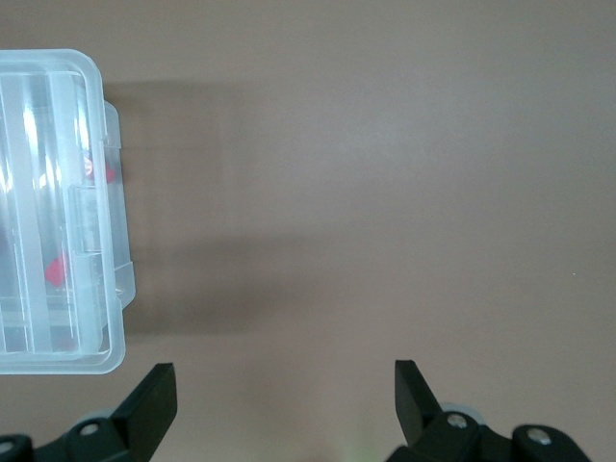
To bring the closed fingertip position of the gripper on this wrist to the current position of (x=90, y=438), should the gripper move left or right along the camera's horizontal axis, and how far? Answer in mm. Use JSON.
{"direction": "left", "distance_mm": 48}

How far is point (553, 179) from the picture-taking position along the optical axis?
599 mm

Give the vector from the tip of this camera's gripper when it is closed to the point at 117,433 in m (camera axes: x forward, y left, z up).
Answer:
(-0.056, 0.046, 0.001)

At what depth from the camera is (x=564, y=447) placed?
3.61 inches

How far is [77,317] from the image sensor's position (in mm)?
484

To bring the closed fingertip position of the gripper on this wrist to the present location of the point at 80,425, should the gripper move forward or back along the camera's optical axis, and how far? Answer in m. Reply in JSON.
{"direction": "back", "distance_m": 0.060}

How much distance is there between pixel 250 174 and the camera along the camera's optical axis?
612 mm

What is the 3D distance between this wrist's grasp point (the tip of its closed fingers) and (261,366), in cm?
53.4

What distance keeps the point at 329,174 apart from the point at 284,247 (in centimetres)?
14.3

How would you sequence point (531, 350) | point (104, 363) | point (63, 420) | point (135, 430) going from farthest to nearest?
1. point (63, 420)
2. point (531, 350)
3. point (104, 363)
4. point (135, 430)

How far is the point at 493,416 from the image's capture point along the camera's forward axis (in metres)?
0.664

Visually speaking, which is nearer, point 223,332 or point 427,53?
point 427,53

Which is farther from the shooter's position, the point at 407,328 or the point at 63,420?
the point at 63,420

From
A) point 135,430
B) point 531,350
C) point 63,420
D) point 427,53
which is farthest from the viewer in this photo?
point 63,420

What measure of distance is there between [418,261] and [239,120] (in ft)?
1.229

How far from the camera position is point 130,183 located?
619 millimetres

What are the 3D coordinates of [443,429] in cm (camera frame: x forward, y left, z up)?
(10.1, -3.6, -5.4)

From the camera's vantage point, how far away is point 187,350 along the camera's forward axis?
661 millimetres

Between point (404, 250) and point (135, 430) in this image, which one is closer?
point (135, 430)

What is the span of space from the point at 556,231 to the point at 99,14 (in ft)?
2.676

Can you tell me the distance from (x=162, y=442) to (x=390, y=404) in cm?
43.0

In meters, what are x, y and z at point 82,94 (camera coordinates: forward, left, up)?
(0.437, 0.270, 0.163)

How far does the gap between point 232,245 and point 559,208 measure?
0.545 metres

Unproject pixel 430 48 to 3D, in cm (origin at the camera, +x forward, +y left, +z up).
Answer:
(57.5, -18.7, 28.6)

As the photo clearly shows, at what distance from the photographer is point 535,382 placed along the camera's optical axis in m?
0.652

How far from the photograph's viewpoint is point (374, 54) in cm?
57.9

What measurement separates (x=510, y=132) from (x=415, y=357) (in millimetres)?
408
